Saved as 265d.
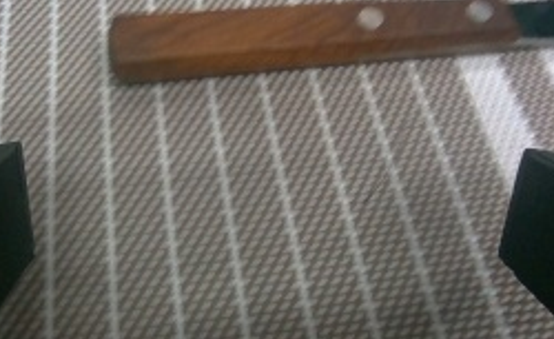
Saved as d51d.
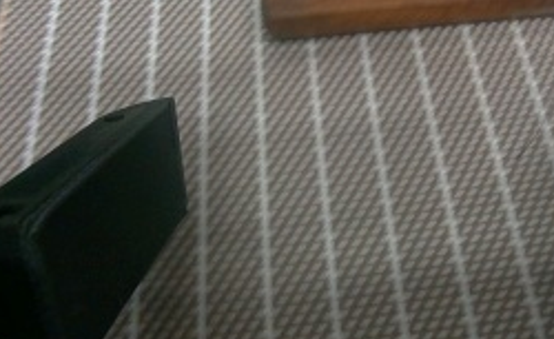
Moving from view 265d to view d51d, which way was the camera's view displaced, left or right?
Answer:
left
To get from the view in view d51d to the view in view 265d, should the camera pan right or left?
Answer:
right
